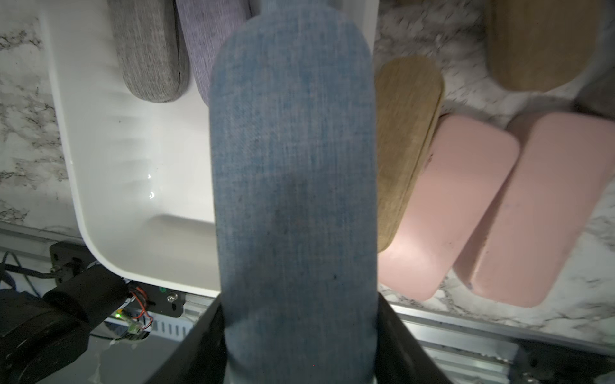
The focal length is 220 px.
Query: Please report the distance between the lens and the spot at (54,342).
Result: approx. 21 centimetres
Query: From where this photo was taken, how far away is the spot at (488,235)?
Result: approx. 20 centimetres
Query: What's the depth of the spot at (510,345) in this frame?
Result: approx. 26 centimetres
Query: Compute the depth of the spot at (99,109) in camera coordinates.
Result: approx. 19 centimetres
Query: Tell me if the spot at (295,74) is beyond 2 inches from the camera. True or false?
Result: true
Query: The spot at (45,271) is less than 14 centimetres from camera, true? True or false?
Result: false
